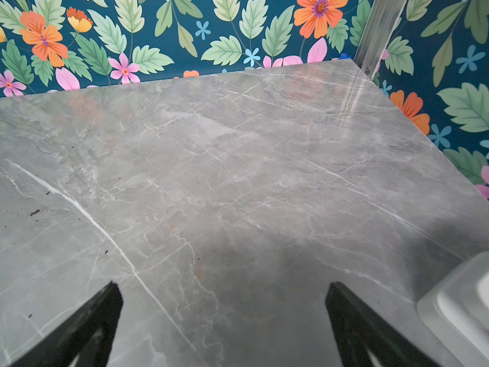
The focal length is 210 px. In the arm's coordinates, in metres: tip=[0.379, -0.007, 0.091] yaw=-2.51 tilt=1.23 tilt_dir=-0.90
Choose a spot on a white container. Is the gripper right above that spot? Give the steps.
White container: at (467, 304)
Where the gripper would land: (231, 327)
Error right in the picture: about 0.144 m
Error up in the picture: about 0.004 m
Picture right, in the arm's axes = (cos(yaw), sin(yaw)) = (cos(-2.51), sin(-2.51)) = (-0.807, -0.590)
Picture up, in the arm's axes = (-sin(yaw), cos(yaw)) = (0.590, -0.807)
Move = error right * picture right + error up * picture up = 0.144 * (-0.807, -0.590) + 0.004 * (0.590, -0.807) = (-0.114, -0.088) m
New position = tip + move = (0.379, -0.007) + (-0.114, -0.088) = (0.265, -0.095) m
Length of the move = sqrt((-0.114)^2 + (-0.088)^2) = 0.144 m
Lined up (within 0.02 m)? 0.144 >= 0.02, so no
